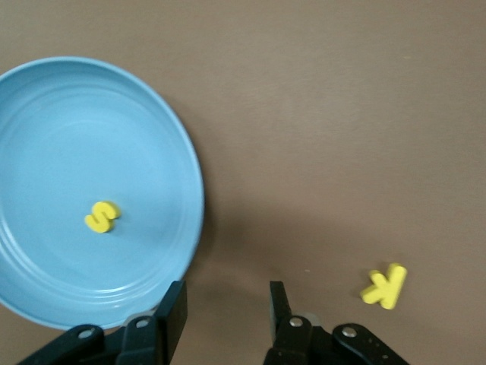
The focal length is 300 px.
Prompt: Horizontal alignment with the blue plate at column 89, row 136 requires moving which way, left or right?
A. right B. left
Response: B. left

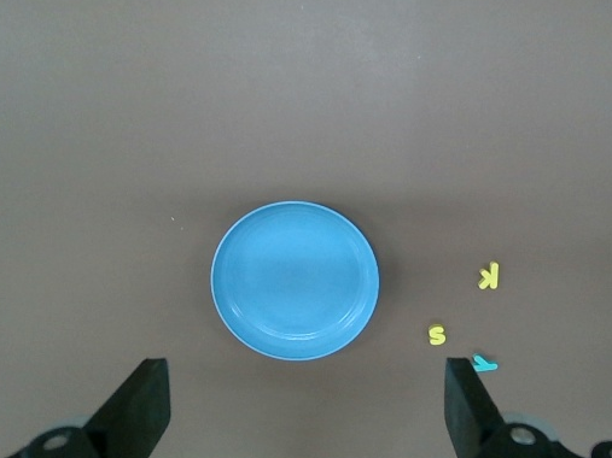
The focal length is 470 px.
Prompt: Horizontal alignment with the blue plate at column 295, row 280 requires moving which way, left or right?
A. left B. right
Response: A. left

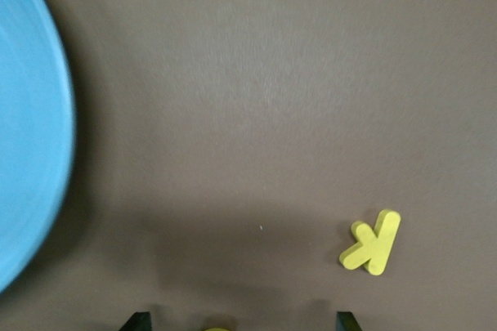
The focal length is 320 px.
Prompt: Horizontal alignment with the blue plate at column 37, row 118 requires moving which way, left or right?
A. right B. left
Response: B. left

